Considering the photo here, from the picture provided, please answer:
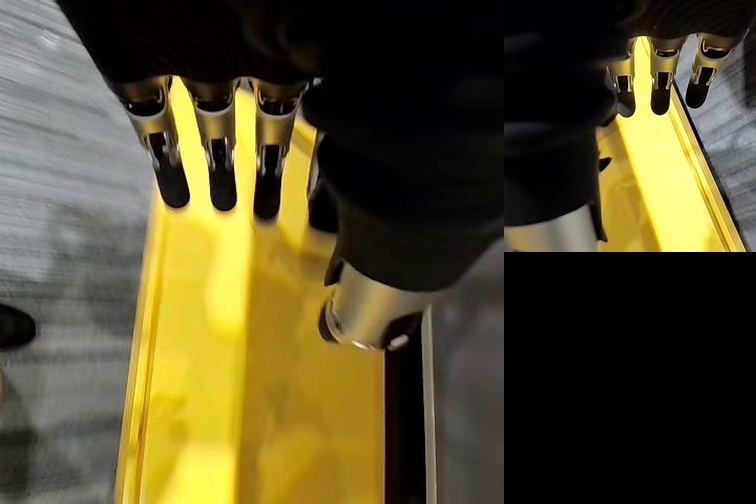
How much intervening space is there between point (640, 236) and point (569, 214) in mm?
439

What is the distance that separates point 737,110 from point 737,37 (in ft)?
1.739

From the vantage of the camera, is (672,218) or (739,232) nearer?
(672,218)

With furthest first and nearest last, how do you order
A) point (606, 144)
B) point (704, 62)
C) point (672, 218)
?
point (606, 144)
point (672, 218)
point (704, 62)

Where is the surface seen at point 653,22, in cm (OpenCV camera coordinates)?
(0.7, -2.8, 6.5)

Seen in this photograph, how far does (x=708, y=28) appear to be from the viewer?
0.072m

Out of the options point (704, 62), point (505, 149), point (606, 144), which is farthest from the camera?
point (606, 144)

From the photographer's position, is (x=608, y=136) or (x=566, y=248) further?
(x=608, y=136)

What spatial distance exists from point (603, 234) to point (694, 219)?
14.26 inches

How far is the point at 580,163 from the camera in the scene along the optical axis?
62 millimetres

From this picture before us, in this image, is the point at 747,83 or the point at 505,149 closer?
the point at 505,149

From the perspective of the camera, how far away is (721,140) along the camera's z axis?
586 millimetres

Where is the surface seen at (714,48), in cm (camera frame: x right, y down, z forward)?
(3.6, -3.2, 9.9)

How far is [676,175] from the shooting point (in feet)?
1.400

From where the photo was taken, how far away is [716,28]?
0.238ft

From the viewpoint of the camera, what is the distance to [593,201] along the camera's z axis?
7.1 centimetres

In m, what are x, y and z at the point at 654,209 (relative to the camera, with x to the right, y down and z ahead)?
(0.048, 0.167, 0.444)

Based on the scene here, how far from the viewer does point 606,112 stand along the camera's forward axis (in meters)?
0.062

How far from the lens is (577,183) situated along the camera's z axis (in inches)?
2.49

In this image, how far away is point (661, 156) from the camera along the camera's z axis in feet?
1.473

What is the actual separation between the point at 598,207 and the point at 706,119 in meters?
0.583

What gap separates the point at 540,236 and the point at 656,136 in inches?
15.87
